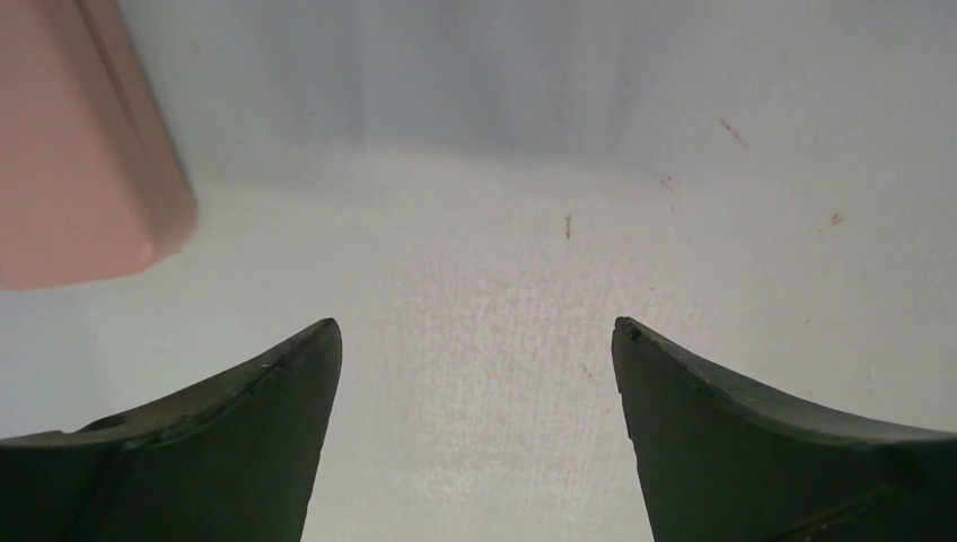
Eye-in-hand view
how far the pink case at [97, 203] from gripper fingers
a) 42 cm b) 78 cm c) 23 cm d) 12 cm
d) 12 cm
